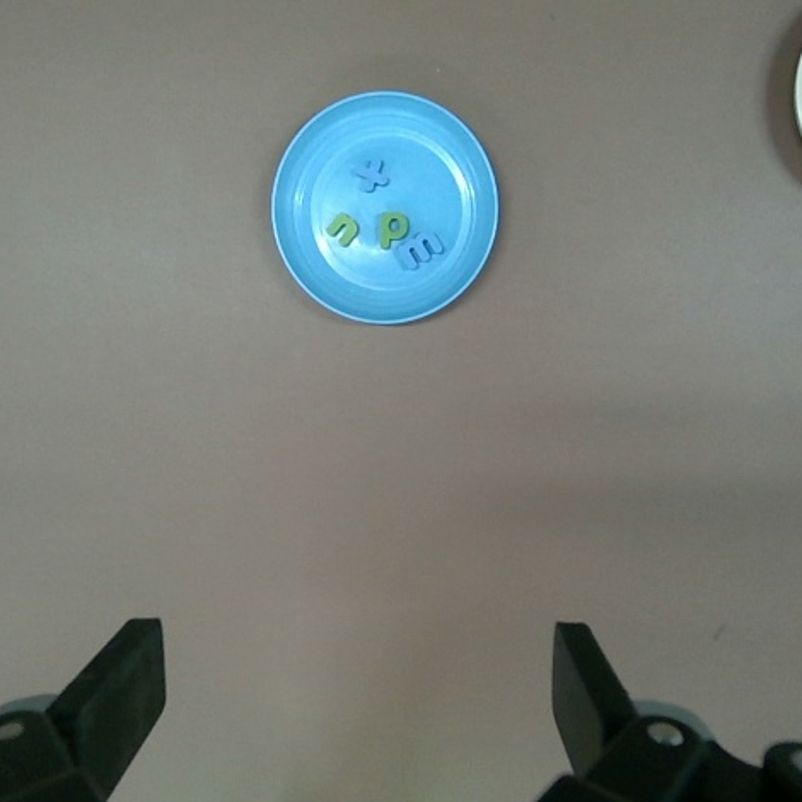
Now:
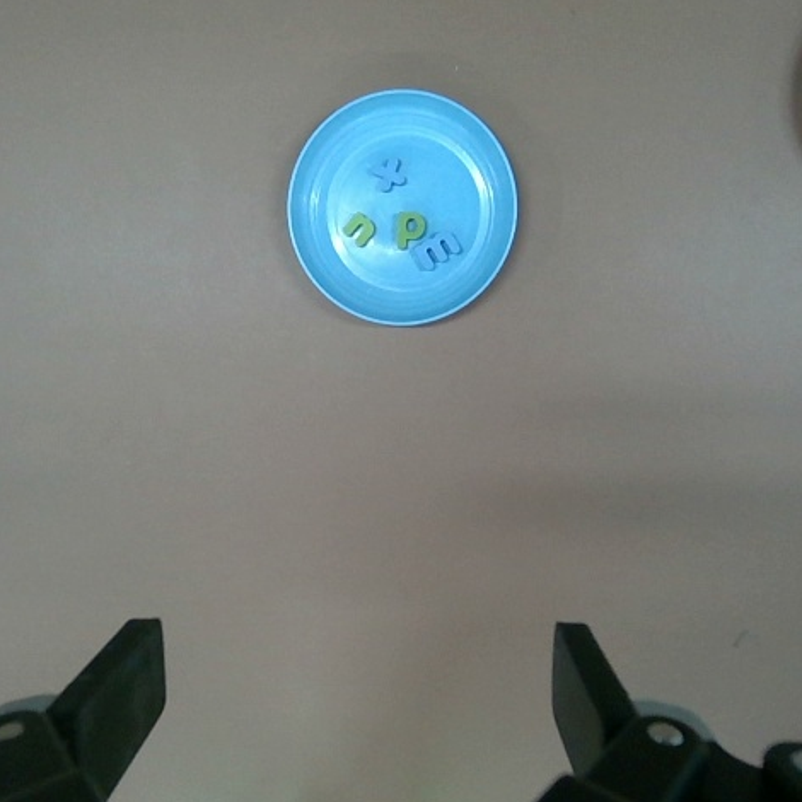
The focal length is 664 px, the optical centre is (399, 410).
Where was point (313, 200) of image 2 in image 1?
[296, 201]
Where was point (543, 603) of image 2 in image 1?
[529, 601]
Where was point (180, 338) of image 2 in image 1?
[165, 337]
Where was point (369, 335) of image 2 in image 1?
[353, 333]
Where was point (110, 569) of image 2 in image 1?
[95, 567]
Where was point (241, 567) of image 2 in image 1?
[226, 564]
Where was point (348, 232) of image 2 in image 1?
[332, 232]
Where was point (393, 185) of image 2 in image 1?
[376, 185]
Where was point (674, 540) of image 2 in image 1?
[654, 535]
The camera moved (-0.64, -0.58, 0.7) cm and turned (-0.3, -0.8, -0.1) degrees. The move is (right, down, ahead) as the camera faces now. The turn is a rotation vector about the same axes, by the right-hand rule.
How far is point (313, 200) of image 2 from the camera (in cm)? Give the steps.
Match in image 1: (296, 201)
Lens distortion: small
Corrected for the turn = (296, 201) rotated by (0.3, 0.8, 0.1) degrees = (306, 197)
Disparity in x = 306 - 313 = -7 px, too small to triangulate
Depth: about 58.3 cm
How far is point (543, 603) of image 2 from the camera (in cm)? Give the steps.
Match in image 1: (529, 601)
Lens distortion: small
Corrected for the turn = (529, 601) rotated by (0.3, 0.8, 0.1) degrees = (538, 598)
Disparity in x = 538 - 543 = -5 px, too small to triangulate
Depth: about 64.3 cm
